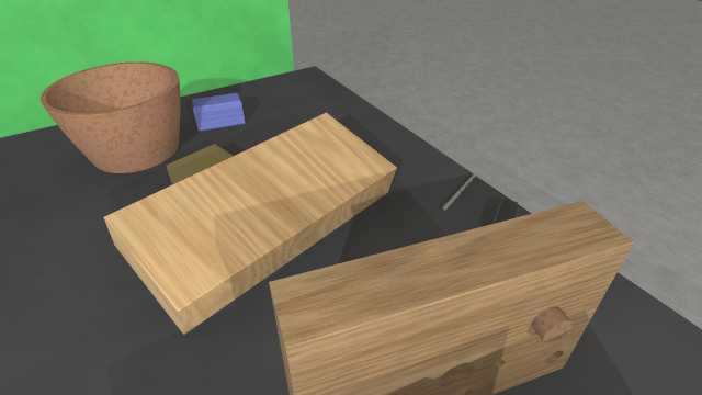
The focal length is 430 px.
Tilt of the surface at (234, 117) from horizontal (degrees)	90
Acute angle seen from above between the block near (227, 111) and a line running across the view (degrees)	19
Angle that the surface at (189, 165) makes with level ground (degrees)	0
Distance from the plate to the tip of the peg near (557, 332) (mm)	8
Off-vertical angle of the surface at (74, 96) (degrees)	12
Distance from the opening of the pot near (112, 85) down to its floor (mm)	57
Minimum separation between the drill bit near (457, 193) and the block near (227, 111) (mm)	221
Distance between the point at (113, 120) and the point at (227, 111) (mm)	115
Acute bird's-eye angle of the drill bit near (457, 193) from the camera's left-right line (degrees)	53
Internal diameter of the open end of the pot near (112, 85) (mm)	97
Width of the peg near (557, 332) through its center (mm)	14
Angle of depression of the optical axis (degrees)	38
